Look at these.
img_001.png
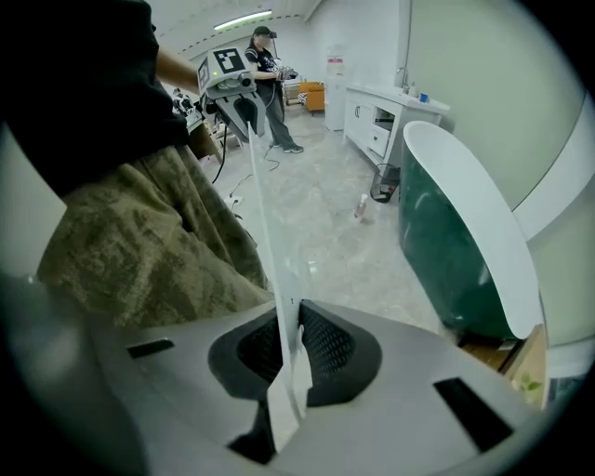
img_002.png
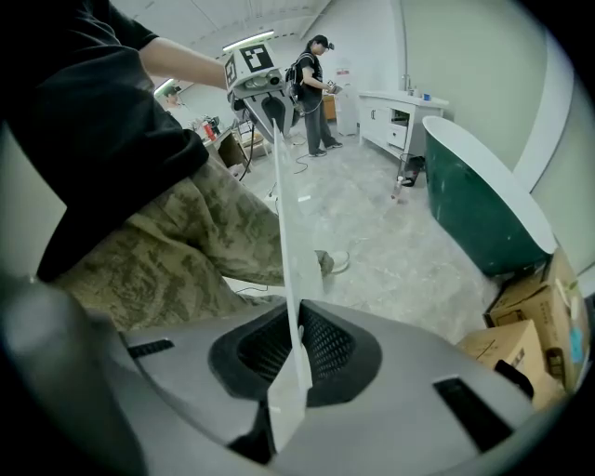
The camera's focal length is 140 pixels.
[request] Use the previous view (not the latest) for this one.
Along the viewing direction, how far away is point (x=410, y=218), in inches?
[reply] 28.3
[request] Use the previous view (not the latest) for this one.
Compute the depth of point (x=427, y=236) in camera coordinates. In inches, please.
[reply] 23.9
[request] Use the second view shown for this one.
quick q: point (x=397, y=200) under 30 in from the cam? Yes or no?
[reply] No.
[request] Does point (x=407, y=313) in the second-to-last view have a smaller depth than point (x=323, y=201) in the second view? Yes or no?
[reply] Yes.
